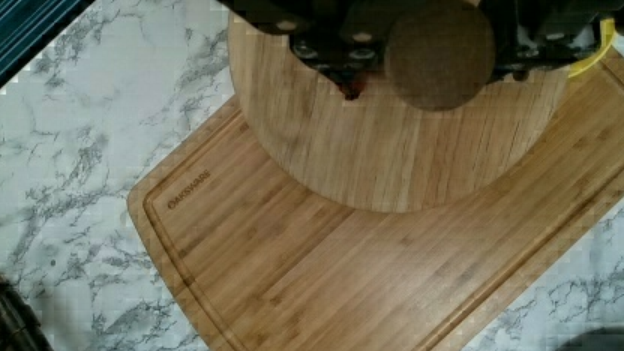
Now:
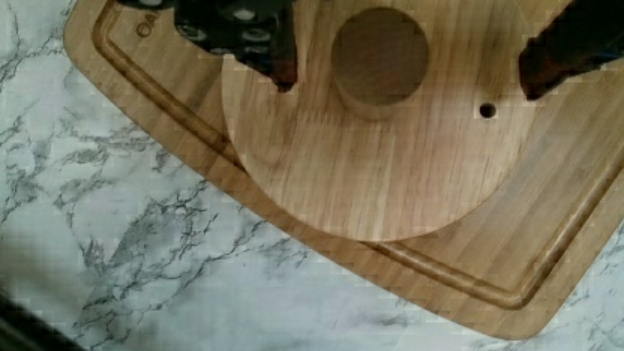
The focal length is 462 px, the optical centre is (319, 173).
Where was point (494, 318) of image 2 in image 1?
out of view
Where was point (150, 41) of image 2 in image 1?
[173, 212]
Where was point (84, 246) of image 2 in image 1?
[95, 316]
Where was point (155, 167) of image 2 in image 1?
[152, 280]
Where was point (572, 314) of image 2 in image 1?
out of view
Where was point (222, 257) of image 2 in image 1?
[170, 349]
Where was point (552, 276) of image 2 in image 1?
out of view
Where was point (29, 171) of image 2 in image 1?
[82, 260]
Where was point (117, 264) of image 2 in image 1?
[110, 333]
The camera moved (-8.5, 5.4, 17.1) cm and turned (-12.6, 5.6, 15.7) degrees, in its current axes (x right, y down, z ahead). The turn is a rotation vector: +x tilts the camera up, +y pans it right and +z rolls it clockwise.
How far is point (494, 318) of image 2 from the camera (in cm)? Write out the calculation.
Same point in image 1: out of view, so can't triangulate
Estimated depth ≈ 23.7 cm
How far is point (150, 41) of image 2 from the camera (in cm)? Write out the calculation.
Same point in image 1: (173, 212)
Lens distortion: small
Without the rotation = (173, 212) rotated by (12.6, -5.6, -15.7) degrees = (125, 157)
Parallax in y = 157 − 41 = 116 px
Pixels from centre = 157 − 173 = -16 px
Depth = (focal length × move down − pixels from centre × move ahead) ÷ parallax = (462 × 5.4 − (-16) × 17.1) ÷ 116 = (2494.8 − (-273.6)) ÷ 116 = 2768.4 ÷ 116 = 23.9 cm
